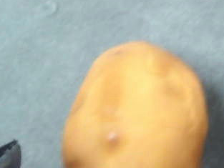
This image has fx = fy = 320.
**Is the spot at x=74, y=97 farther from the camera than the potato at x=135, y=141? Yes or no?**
yes

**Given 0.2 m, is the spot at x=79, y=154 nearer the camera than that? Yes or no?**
yes

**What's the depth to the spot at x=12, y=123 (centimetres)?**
approximately 20.2 cm

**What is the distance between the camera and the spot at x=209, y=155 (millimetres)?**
approximately 165 mm

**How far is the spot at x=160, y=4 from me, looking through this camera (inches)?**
approximately 9.1 in

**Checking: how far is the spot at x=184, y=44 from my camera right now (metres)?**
approximately 0.208 m

